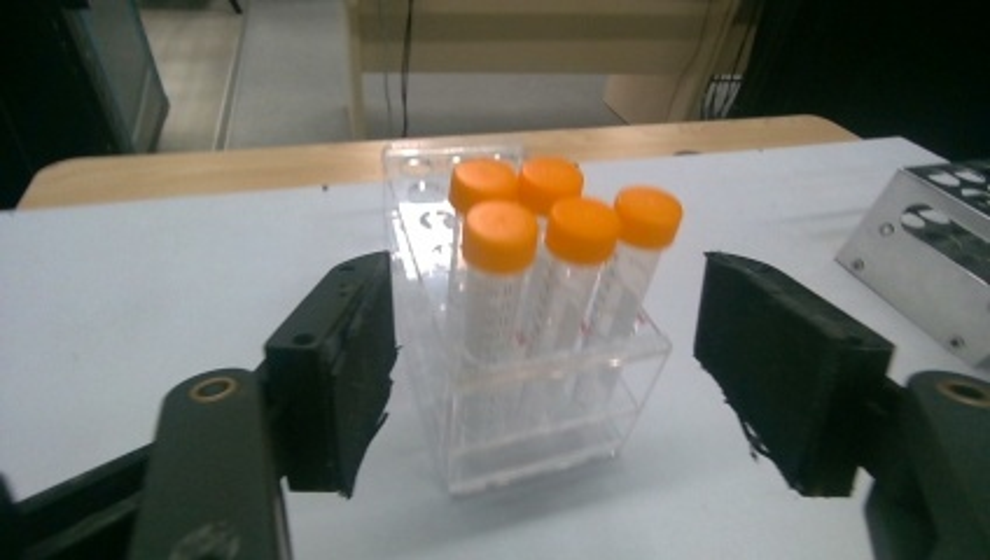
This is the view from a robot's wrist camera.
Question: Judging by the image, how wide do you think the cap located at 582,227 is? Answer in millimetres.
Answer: Just about 20 mm.

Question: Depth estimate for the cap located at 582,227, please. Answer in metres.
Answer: Maybe 0.141 m.

